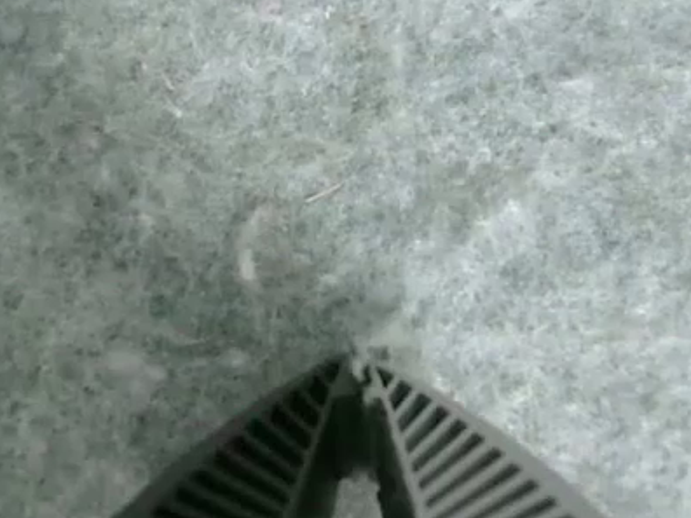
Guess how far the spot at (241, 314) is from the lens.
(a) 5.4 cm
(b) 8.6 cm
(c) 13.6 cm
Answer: c
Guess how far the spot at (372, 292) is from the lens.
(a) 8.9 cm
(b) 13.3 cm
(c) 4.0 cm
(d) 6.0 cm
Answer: b
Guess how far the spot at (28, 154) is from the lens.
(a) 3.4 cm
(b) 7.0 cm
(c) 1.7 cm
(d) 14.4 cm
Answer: d
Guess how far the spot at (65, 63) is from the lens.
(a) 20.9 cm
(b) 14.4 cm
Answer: b
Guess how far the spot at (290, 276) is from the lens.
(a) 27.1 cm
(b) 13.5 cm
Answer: b
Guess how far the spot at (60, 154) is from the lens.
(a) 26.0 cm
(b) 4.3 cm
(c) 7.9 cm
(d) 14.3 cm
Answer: d
